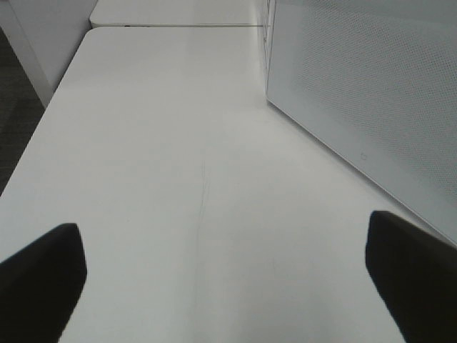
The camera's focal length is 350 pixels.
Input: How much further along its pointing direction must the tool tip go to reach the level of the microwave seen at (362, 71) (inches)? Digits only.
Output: 11.0
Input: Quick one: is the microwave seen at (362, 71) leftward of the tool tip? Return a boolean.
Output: False
